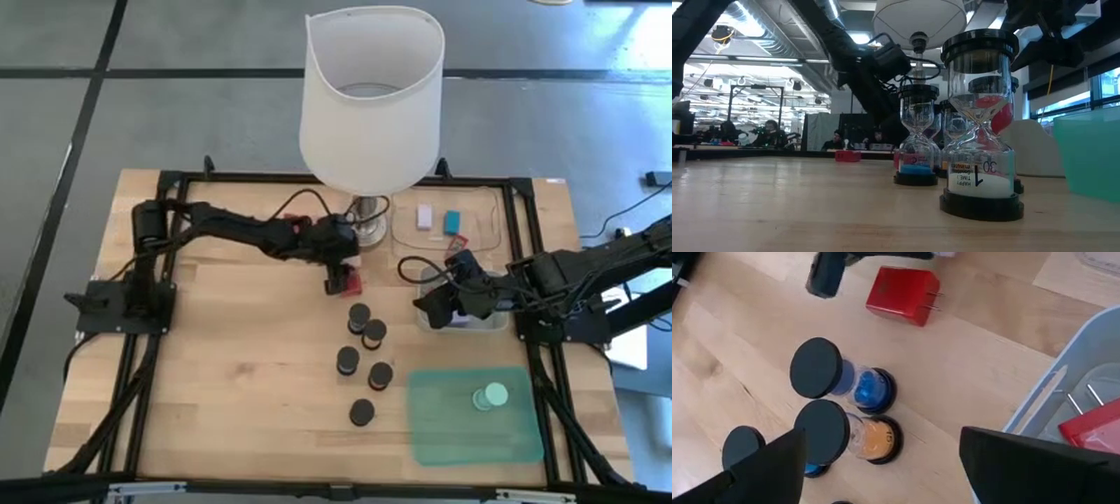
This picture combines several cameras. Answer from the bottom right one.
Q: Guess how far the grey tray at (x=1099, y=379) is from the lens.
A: 245 millimetres.
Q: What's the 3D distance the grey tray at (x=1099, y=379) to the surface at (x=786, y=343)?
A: 318 millimetres.
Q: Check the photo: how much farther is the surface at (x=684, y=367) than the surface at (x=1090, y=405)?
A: 238 millimetres.
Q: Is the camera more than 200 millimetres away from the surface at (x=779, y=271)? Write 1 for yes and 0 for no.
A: 1
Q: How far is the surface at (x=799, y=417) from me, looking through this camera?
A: 231 millimetres.
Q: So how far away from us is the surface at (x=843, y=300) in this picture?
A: 367 millimetres.
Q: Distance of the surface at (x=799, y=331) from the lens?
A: 387 millimetres.
